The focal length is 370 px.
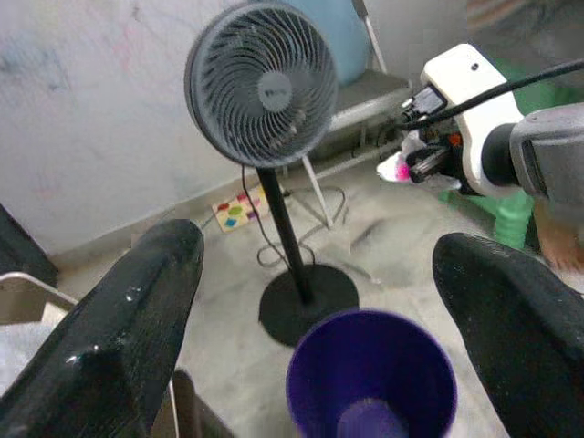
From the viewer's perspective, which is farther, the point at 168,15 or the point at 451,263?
the point at 168,15

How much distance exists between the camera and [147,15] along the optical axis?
1.116 metres

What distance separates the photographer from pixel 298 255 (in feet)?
3.068

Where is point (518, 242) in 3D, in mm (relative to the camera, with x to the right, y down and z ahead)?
(653, 65, 1077)

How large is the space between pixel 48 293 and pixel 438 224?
3.674ft

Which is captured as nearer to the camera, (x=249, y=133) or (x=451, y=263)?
(x=451, y=263)

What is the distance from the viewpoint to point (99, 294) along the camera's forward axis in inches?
2.51

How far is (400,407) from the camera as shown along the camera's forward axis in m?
0.800

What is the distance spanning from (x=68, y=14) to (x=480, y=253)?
1.311 metres

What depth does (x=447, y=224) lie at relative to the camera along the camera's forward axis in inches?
47.53

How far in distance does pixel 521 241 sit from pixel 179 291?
1.210 meters

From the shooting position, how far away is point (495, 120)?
0.864ft

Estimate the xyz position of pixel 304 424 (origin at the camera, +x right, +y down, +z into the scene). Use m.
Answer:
(0.015, 0.334, 0.602)

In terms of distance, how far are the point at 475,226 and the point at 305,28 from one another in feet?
2.866

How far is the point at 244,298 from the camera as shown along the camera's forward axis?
111.8cm

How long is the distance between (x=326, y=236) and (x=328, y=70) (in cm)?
68.3

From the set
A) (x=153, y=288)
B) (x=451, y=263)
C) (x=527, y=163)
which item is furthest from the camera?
(x=527, y=163)

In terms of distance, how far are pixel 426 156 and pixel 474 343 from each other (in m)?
0.234

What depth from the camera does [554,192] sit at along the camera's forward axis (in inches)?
8.80

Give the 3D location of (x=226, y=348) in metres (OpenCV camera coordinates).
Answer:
(-0.186, 0.349, 1.006)

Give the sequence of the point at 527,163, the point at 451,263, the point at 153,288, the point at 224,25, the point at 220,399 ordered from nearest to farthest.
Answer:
the point at 153,288 → the point at 451,263 → the point at 527,163 → the point at 224,25 → the point at 220,399

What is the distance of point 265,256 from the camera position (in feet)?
4.036

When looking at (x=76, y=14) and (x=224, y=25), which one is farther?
(x=76, y=14)
